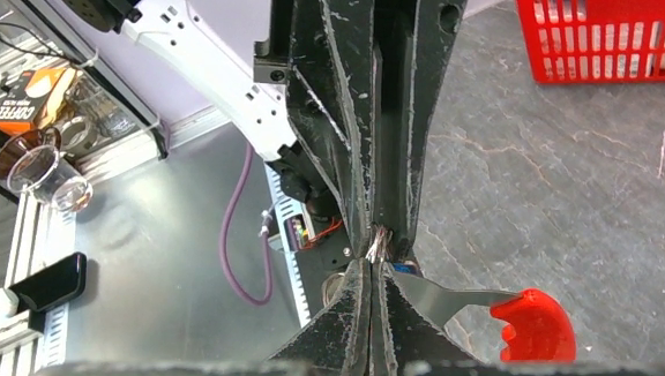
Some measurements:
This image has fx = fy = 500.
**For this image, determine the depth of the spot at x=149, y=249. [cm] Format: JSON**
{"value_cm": 75.9}

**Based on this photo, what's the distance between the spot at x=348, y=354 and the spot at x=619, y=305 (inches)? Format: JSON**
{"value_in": 19.5}

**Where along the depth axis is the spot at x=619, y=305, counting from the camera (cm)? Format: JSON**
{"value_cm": 47.2}

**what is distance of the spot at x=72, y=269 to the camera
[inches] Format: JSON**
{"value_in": 30.2}

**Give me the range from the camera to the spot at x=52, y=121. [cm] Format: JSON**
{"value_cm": 97.8}

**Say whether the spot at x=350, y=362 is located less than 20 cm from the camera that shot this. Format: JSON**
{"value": true}

